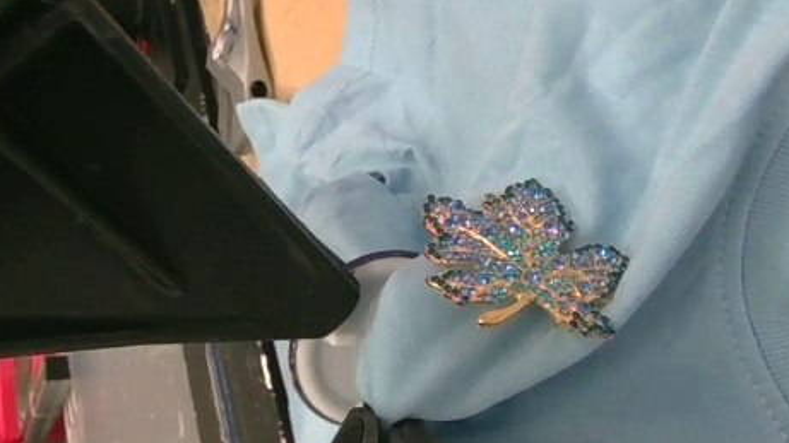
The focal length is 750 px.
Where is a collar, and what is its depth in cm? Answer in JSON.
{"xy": [788, 264], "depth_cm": 14.1}
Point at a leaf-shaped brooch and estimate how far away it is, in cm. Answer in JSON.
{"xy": [524, 259], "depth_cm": 14.9}
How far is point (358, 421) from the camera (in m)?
0.129
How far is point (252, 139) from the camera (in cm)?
37.5
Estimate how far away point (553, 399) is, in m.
0.171
